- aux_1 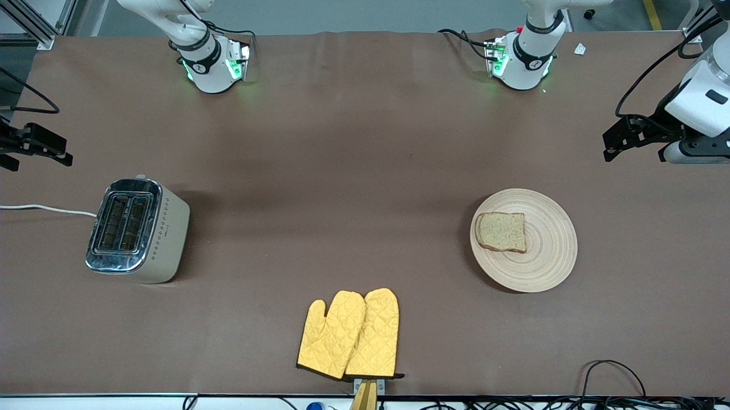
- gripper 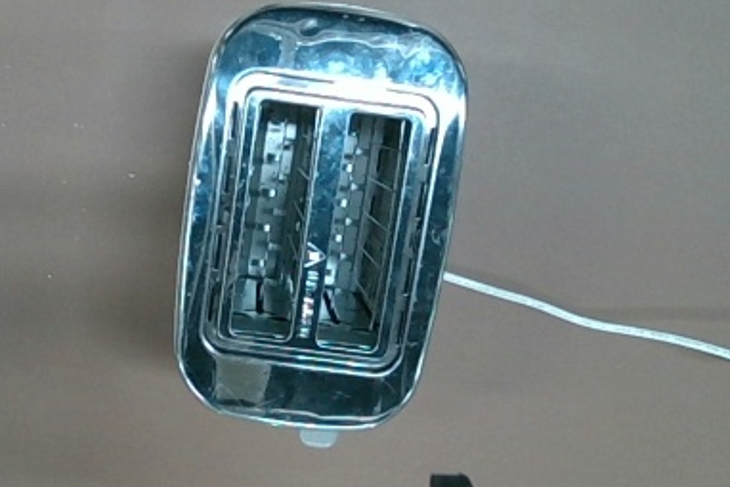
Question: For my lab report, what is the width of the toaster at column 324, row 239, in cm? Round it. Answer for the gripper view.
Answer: 15 cm

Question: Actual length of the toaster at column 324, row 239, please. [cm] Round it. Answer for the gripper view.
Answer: 25 cm

